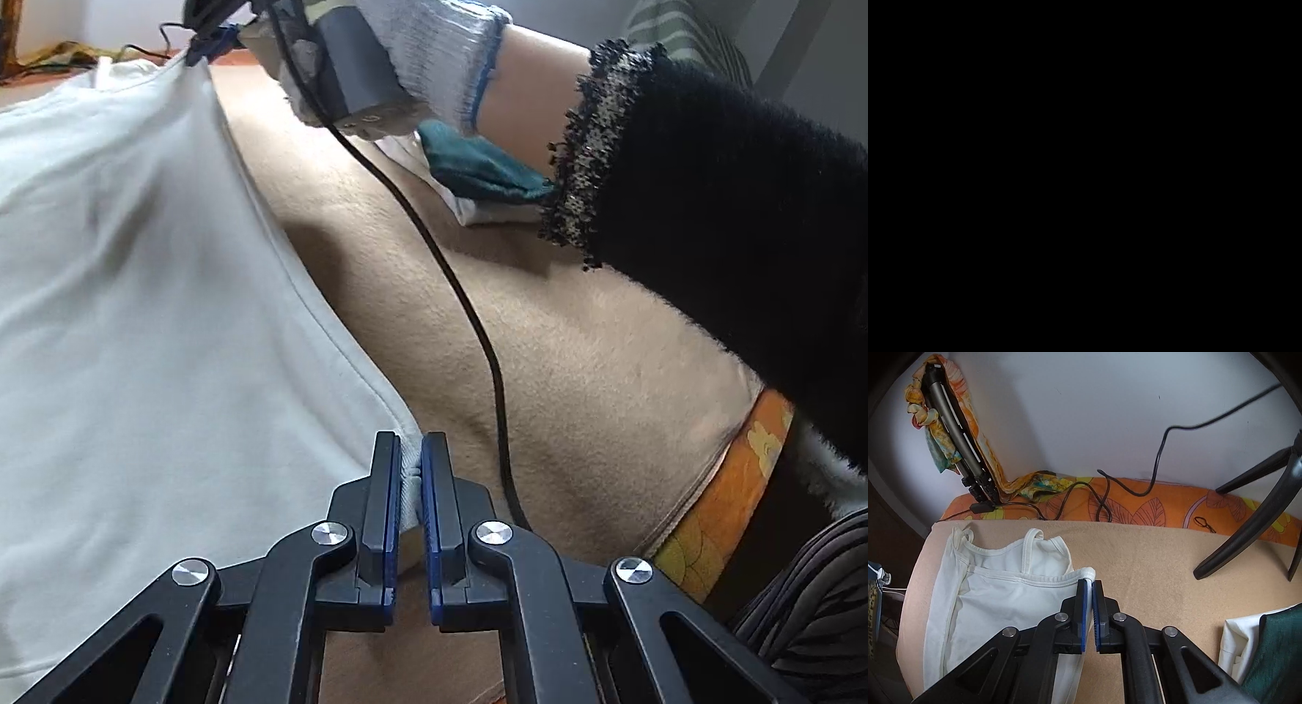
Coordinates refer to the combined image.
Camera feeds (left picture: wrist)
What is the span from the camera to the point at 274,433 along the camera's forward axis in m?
0.149

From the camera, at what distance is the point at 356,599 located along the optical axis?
0.223 feet

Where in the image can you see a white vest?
[75,312]

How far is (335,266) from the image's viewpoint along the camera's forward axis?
220 millimetres

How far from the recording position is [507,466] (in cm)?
18.3

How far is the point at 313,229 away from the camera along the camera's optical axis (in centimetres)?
23.3

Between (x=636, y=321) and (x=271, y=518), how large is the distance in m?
0.277

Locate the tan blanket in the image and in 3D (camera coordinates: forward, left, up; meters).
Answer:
(567, 355), at (0.247, -0.075, -0.003)

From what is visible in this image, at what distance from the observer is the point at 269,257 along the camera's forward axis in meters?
0.201

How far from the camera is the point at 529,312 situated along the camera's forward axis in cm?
25.9

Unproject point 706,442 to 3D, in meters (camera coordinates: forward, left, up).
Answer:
(0.249, -0.176, -0.060)

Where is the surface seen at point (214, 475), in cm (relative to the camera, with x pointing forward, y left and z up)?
(13.3, 7.2, -4.2)

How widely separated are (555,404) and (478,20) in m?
0.179

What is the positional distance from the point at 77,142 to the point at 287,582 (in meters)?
0.296

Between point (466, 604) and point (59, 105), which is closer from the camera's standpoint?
point (466, 604)

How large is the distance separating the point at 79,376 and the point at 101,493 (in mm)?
47

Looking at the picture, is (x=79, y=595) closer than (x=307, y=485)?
Yes

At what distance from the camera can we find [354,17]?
0.164 metres

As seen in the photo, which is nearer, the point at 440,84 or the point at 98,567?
the point at 98,567
